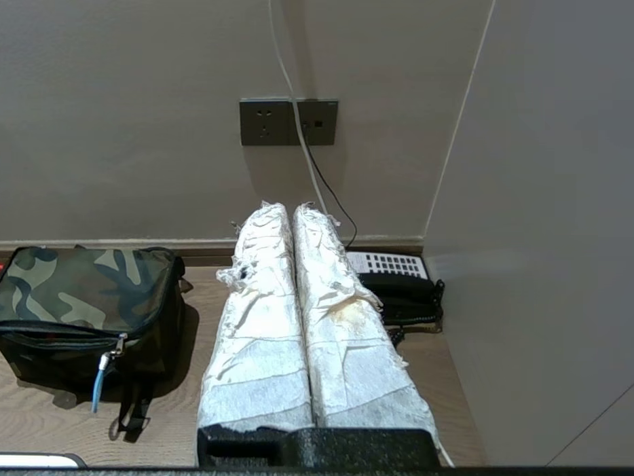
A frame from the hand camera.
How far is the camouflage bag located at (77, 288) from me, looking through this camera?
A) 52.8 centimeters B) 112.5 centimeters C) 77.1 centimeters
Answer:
C)
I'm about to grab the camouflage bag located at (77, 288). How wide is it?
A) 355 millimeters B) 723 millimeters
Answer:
A)
